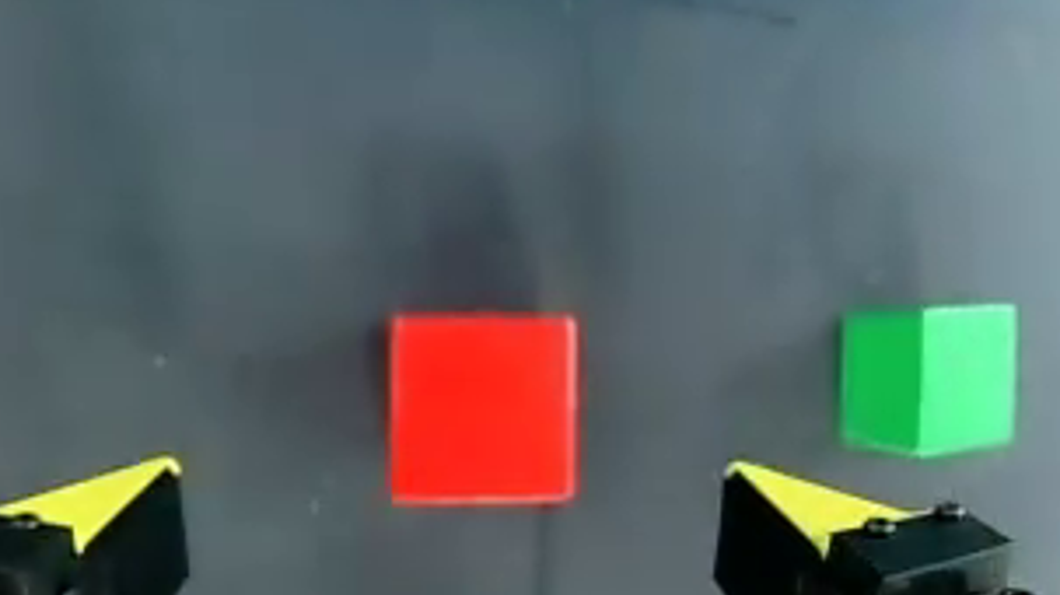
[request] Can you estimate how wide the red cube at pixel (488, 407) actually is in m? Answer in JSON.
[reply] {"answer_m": 0.030}
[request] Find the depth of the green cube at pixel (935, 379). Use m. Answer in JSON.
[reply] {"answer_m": 0.119}
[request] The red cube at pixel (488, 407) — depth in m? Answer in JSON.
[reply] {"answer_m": 0.112}
